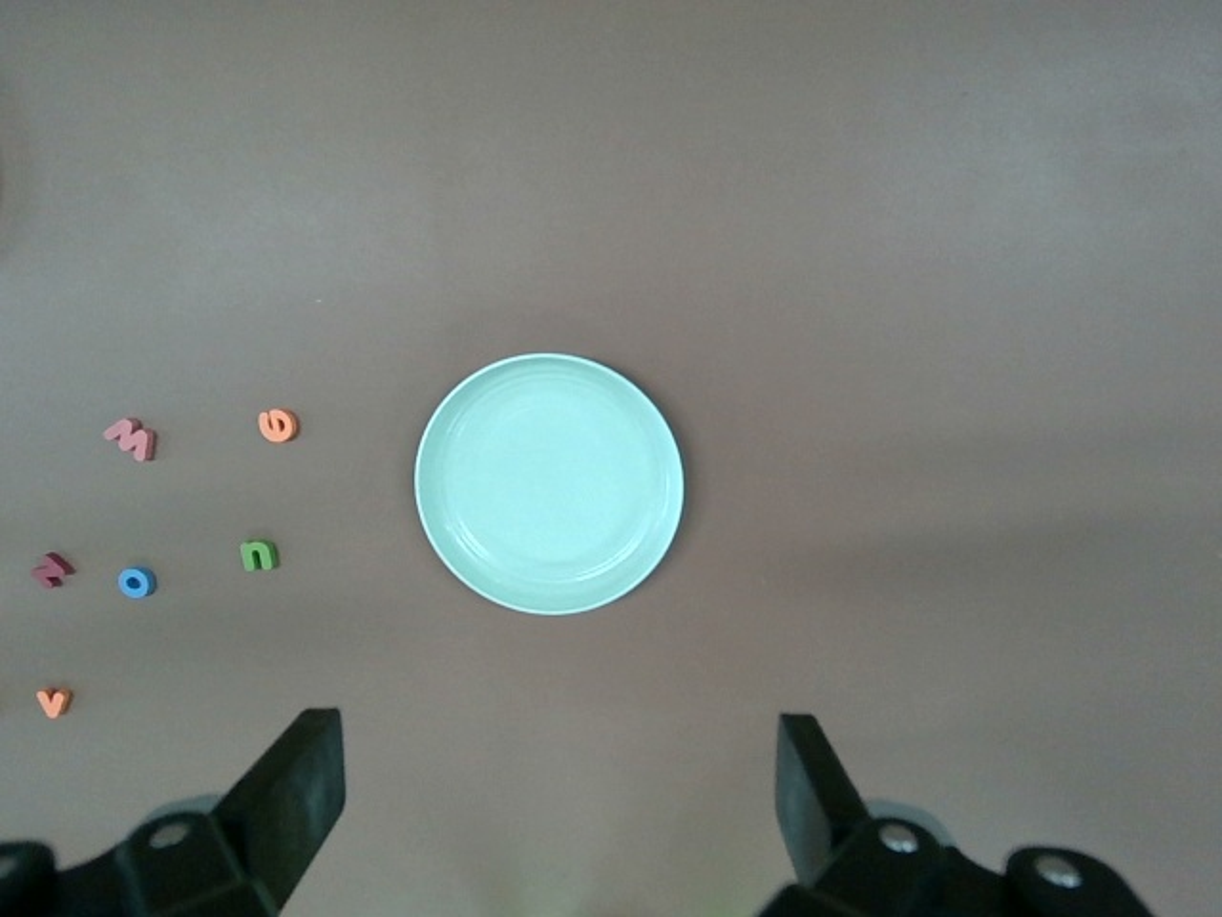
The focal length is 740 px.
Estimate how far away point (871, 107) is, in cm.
50.3
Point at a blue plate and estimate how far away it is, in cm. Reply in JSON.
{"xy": [548, 469], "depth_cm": 56.0}
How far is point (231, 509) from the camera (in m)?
0.584
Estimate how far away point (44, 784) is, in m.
0.644
